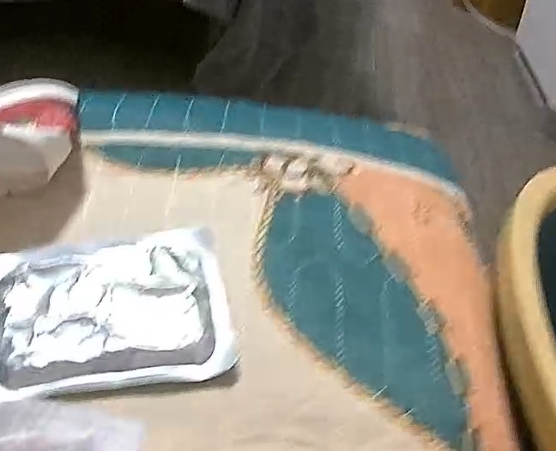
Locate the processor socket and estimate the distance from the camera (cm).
not found
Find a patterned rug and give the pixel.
(323, 440)
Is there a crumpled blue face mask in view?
no
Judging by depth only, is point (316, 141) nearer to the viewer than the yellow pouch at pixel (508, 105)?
not in this picture
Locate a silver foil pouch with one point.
(104, 328)
